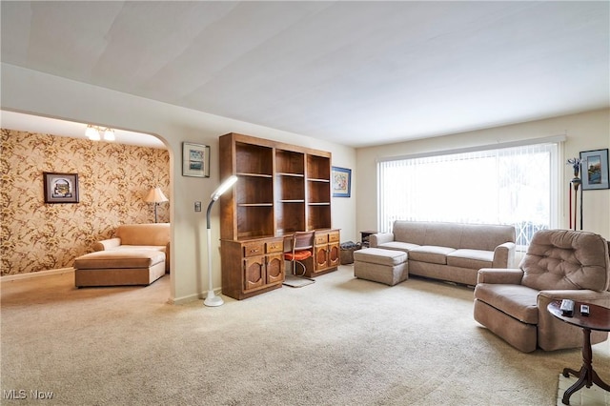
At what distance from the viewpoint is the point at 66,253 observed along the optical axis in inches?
202

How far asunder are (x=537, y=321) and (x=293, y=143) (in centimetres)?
388

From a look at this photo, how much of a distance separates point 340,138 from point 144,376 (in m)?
4.48

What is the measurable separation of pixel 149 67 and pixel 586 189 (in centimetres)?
531

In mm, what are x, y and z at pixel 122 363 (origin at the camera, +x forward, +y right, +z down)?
(2201, -1399, 1231)

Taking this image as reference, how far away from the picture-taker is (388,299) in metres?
3.57

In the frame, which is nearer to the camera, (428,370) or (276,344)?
(428,370)

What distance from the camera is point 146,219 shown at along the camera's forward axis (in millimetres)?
6105

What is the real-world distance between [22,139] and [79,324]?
3785mm

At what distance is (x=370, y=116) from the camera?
3936mm

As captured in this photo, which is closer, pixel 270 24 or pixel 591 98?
pixel 270 24

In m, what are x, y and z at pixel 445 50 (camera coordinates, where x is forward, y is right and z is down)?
(2.21, 1.08, -1.17)

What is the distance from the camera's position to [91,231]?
5.38m

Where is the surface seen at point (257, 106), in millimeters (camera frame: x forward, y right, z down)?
(3510, -577, -1183)

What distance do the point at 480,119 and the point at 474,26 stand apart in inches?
102

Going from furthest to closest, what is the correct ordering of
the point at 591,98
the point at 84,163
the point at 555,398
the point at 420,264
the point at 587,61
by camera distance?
the point at 84,163 > the point at 420,264 > the point at 591,98 > the point at 587,61 > the point at 555,398

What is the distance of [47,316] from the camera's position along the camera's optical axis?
3.12 meters

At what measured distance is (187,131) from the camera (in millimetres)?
3607

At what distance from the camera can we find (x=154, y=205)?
6176 mm

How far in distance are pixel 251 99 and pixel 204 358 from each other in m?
2.62

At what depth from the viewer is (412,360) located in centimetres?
220

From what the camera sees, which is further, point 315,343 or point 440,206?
point 440,206

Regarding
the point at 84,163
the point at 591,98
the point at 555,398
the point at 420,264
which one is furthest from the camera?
the point at 84,163
